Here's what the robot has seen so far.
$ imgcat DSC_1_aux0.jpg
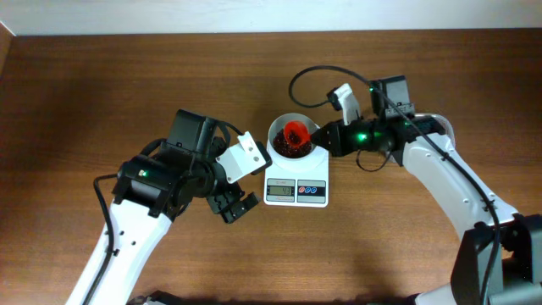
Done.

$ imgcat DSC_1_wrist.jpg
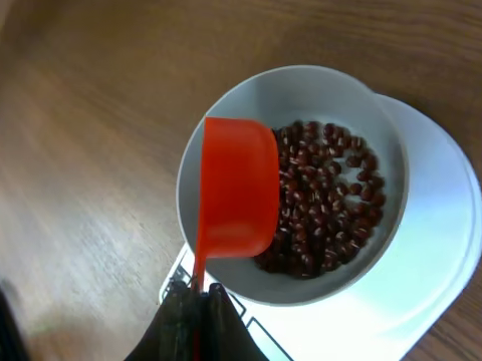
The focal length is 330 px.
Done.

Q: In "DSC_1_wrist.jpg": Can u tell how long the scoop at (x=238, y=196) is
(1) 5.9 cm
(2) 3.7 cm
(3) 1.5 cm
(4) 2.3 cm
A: 1
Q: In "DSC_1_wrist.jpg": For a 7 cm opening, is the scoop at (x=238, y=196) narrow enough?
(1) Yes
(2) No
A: 1
